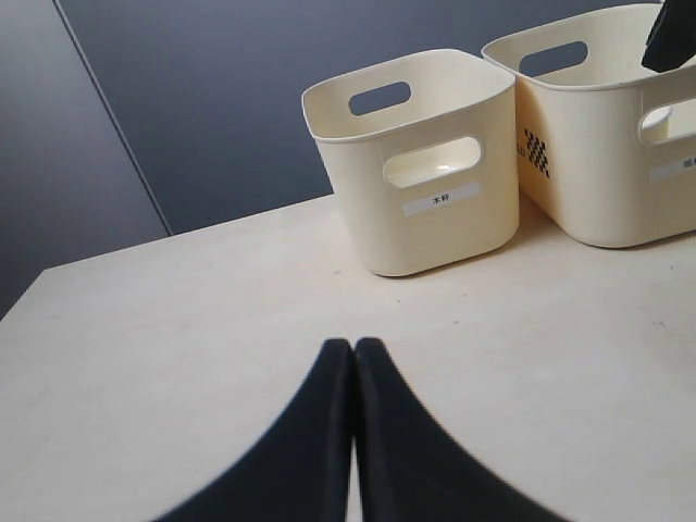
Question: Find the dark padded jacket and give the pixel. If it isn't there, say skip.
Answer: skip

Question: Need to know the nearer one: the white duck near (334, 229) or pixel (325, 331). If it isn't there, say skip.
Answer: skip

Question: Is the camera more than 97 cm away from pixel (678, 220)?
Answer: no

